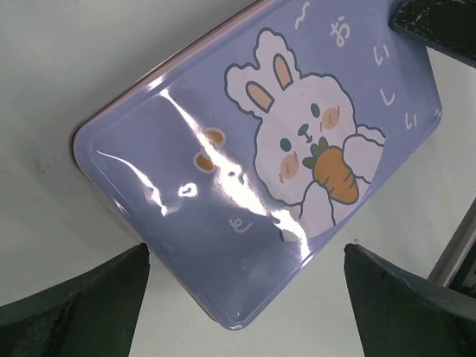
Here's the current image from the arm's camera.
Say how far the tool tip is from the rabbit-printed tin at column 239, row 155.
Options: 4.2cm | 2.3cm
4.2cm
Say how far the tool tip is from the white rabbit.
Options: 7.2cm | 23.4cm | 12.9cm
7.2cm
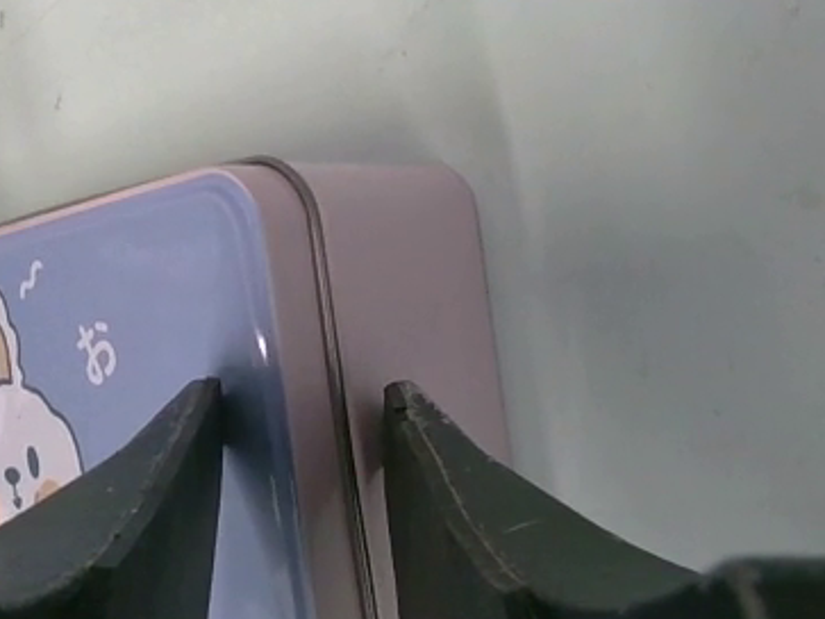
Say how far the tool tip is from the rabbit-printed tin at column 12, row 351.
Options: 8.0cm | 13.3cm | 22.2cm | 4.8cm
8.0cm
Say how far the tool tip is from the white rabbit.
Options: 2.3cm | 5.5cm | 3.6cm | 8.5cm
8.5cm
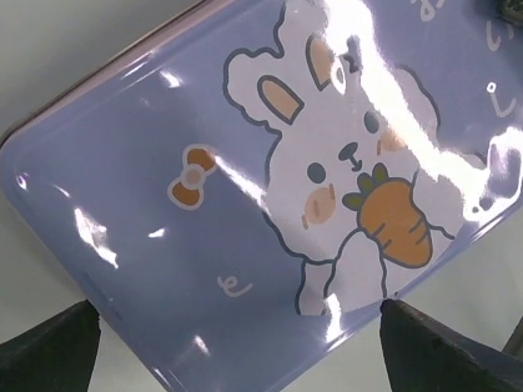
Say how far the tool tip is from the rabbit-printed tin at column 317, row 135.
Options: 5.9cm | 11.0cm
5.9cm
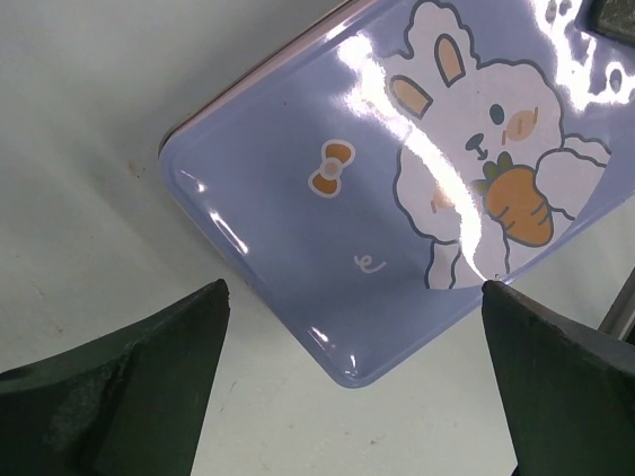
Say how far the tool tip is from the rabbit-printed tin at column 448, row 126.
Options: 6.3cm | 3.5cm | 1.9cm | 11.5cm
6.3cm
